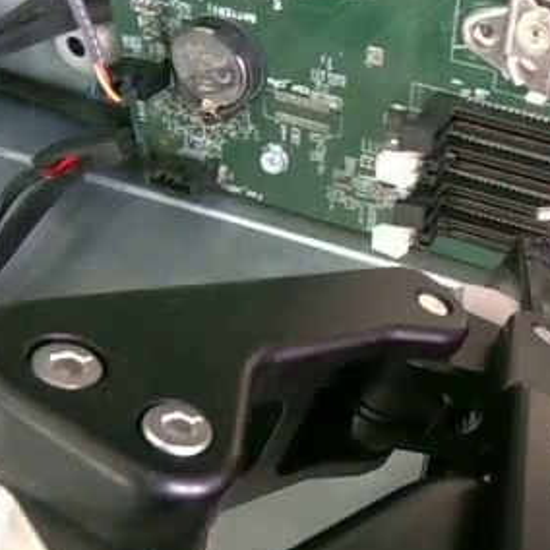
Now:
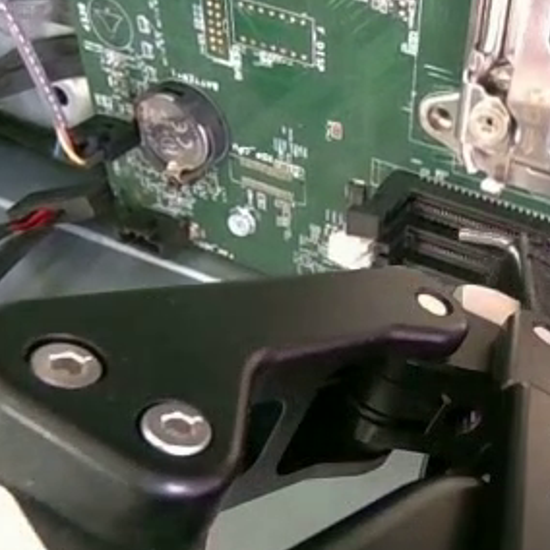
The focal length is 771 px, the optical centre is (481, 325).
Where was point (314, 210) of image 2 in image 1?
[350, 141]
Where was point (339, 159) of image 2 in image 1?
[379, 86]
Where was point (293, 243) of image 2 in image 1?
[326, 177]
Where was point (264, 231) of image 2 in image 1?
[297, 167]
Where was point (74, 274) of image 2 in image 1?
[101, 223]
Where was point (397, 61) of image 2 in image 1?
out of view
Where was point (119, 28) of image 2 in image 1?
out of view
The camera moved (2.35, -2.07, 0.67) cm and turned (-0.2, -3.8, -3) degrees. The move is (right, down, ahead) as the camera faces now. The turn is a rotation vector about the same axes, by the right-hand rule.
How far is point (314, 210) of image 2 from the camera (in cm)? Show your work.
Match in image 1: (350, 141)
Lens distortion: small
Without the rotation = (350, 141) rotated by (0.2, 3.8, 3) degrees = (412, 135)
Disparity in x = 412 - 314 = 98 px
Pixels from centre = 412 - 481 = -69 px
Depth = (focal length × move right - pixels from centre × move ahead) / disparity = (771 × 2.35 - (-69) × 0.67) / 98 = (1811.85 - (-46.23)) / 98 = 1858.08 / 98 = 19.0 cm
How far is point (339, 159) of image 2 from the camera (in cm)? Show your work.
Match in image 1: (379, 86)
Lens distortion: small
Without the rotation = (379, 86) rotated by (0.2, 3.8, 3) degrees = (443, 81)
Disparity in x = 443 - 339 = 104 px
Pixels from centre = 443 - 481 = -38 px
Depth = (focal length × move right - pixels from centre × move ahead) / disparity = (771 × 2.35 - (-38) × 0.67) / 104 = (1811.85 - (-25.46)) / 104 = 1837.31 / 104 = 17.7 cm
